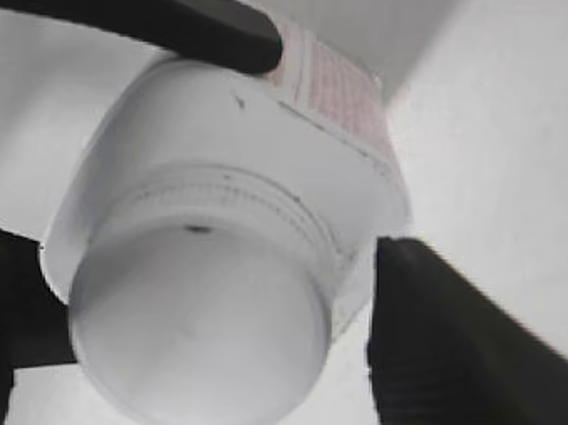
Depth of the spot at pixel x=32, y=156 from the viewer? 244 mm.
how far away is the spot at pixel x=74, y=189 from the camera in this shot 136 mm.
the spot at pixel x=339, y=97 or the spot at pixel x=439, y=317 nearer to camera The spot at pixel x=439, y=317.
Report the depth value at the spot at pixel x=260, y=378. 119 mm.
